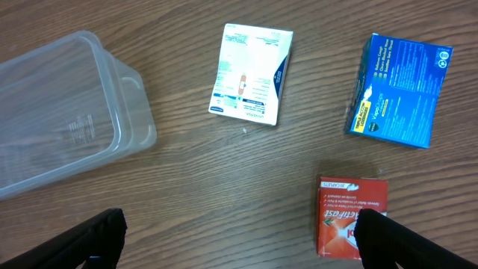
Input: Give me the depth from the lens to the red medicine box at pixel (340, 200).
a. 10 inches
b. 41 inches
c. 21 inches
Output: a
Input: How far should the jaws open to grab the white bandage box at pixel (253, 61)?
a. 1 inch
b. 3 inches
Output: b
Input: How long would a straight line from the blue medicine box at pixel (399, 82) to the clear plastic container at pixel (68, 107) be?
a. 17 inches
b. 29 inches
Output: a
